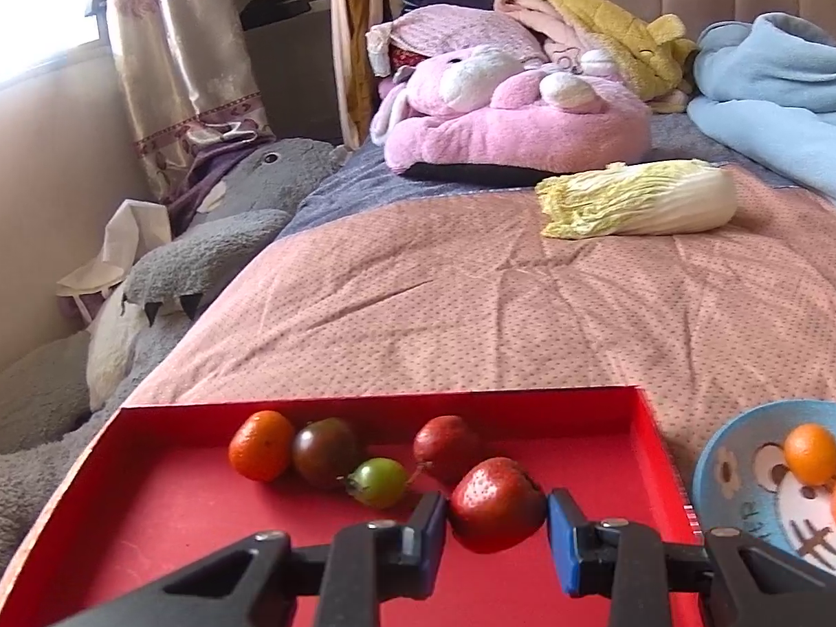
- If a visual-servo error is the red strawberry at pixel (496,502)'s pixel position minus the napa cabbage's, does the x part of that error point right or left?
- Left
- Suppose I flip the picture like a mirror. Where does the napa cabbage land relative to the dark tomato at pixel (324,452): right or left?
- Left
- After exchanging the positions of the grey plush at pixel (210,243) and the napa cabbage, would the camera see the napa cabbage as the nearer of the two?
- No
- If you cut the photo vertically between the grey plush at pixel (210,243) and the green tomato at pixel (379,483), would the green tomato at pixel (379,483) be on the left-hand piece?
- No
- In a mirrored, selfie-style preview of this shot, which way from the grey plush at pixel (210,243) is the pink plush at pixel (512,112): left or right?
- Left
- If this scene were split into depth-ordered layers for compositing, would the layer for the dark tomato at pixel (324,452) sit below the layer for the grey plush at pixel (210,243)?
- No
